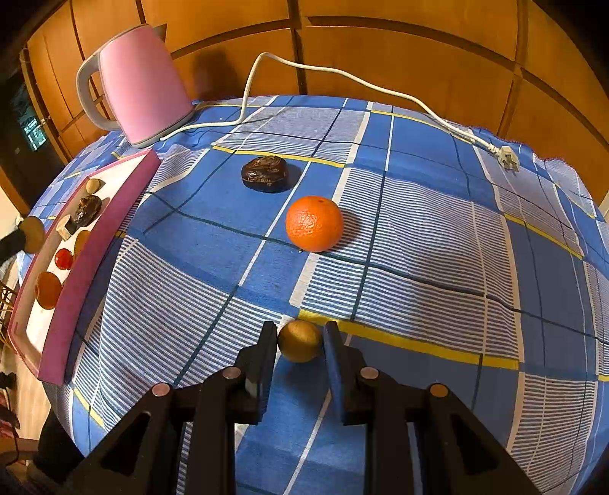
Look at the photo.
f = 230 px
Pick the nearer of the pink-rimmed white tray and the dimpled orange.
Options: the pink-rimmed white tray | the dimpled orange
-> the dimpled orange
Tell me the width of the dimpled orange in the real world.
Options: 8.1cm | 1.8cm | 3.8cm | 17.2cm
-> 3.8cm
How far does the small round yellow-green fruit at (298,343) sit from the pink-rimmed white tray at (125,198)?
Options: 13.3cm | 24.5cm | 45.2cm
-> 24.5cm
